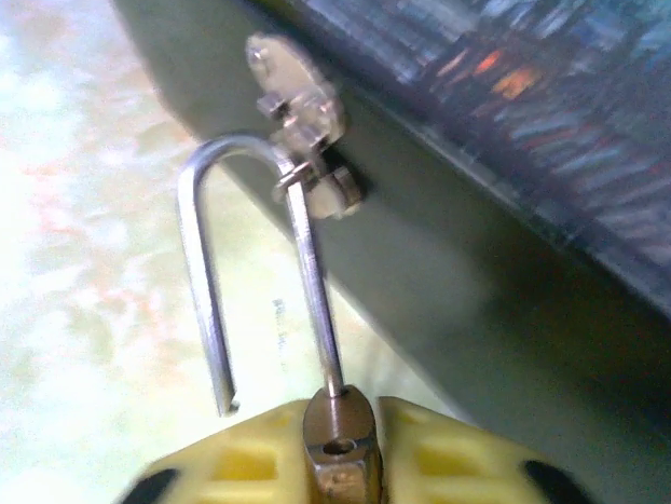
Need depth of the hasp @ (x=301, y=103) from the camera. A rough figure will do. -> From the lens, the hasp @ (x=301, y=103) is about 7 centimeters away.
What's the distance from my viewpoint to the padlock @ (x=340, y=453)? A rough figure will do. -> From the viewpoint of this photo, the padlock @ (x=340, y=453) is 7 centimeters away.
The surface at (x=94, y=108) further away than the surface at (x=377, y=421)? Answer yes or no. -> Yes.
